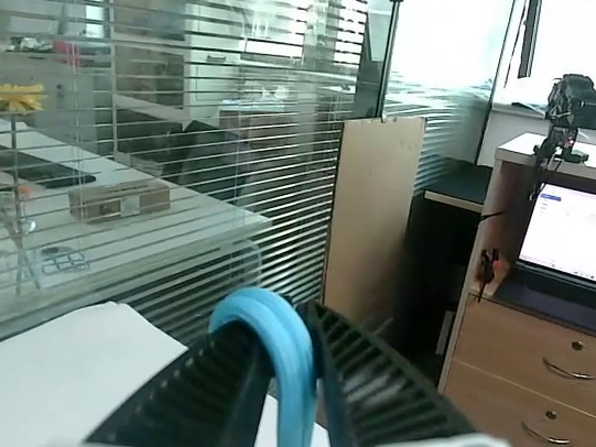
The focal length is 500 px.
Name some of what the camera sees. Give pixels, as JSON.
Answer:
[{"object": "blue strap", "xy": [274, 316]}]

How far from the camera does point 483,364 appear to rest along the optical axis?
4.466ft

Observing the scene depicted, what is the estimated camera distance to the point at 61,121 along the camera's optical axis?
71.7 cm

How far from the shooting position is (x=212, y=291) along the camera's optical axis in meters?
1.038

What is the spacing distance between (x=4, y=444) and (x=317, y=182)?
881mm

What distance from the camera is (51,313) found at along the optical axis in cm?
74.2

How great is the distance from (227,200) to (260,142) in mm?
144

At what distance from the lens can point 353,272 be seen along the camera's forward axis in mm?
1502

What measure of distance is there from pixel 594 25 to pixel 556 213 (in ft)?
3.413

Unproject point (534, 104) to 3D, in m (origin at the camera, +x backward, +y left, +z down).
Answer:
(-2.125, -1.024, -0.517)

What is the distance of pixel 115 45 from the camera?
75.3cm

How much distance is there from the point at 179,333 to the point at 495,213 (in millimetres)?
894

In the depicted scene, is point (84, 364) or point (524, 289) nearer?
point (84, 364)

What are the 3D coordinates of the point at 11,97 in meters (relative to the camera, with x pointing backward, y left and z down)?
(-0.659, 0.366, -0.161)

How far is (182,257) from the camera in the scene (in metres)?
0.951

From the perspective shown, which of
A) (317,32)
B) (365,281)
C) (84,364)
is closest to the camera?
(84,364)

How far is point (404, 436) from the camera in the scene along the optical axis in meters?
0.083

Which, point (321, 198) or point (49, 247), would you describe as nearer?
point (49, 247)
